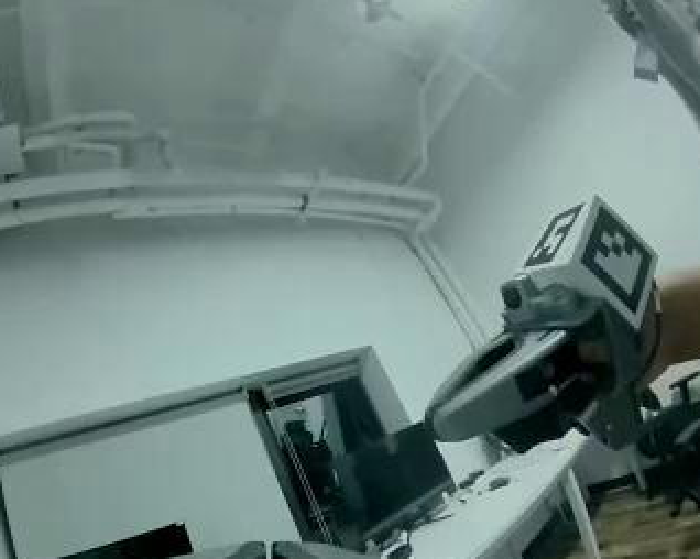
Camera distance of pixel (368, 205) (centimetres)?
It's about 273.2 centimetres away.
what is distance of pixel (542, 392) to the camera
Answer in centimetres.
It's 19.3 centimetres away.
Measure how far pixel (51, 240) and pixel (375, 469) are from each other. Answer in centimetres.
Close to 217.2 centimetres.
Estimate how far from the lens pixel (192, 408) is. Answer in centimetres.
About 143.7 centimetres.
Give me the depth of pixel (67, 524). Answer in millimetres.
Depth: 787 millimetres.
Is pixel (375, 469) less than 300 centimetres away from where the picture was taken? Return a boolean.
True
